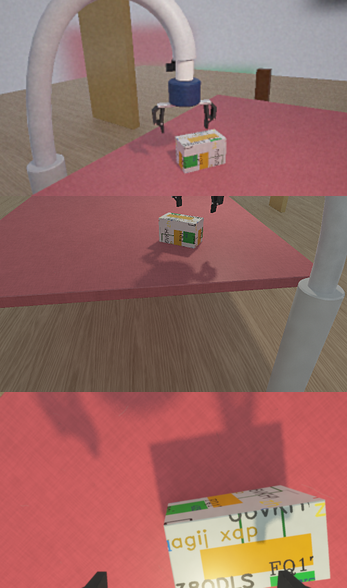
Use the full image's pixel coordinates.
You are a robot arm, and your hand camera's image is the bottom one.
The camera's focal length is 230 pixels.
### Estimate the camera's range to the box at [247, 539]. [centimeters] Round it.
That's 17 cm.

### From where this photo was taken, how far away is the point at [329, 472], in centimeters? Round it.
The point at [329, 472] sits about 23 cm away.

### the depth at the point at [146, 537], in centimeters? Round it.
Approximately 25 cm.

